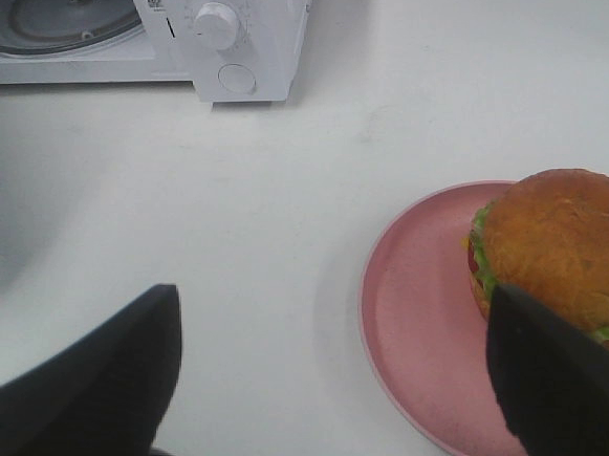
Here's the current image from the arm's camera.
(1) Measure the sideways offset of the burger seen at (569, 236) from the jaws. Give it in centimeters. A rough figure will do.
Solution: 13 centimeters right, roughly.
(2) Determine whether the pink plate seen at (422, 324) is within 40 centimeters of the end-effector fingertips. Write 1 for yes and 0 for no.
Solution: 1
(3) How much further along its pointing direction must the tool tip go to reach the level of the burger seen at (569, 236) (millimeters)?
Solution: 157 millimeters from the fingertips.
